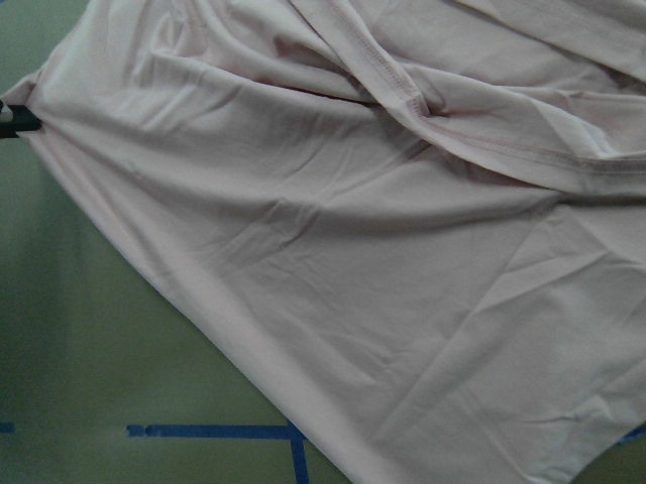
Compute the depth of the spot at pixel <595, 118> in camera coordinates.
Approx. 25.4 centimeters.
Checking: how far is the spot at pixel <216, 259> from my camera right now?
Approx. 34.4 centimeters.
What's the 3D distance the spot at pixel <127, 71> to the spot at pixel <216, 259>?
Approx. 16.6 centimeters.
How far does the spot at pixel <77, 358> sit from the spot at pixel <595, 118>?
Approx. 42.8 centimeters.
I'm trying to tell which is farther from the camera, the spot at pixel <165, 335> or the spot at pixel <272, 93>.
The spot at pixel <165, 335>.
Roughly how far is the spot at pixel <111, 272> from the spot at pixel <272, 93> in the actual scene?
Approx. 20.0 centimeters.
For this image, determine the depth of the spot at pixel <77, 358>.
Approx. 40.6 centimeters.
